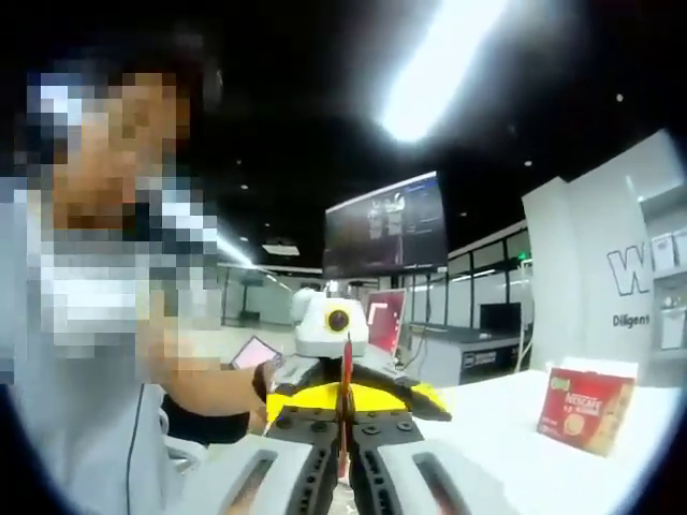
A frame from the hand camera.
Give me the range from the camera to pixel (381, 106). Approximately 1476 mm
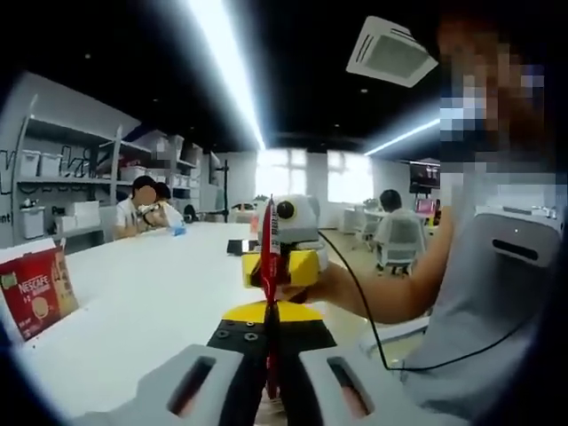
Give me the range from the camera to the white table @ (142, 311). Approximately 319 mm
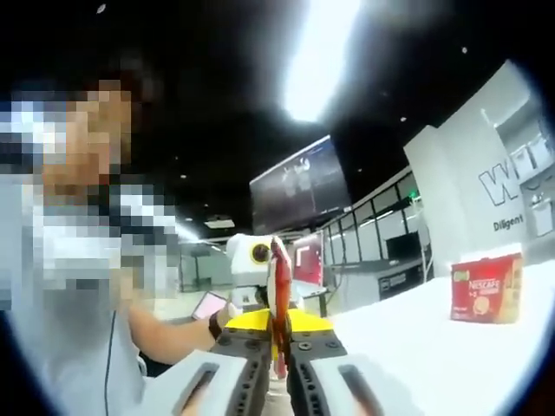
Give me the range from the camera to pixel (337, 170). Approximately 698 mm
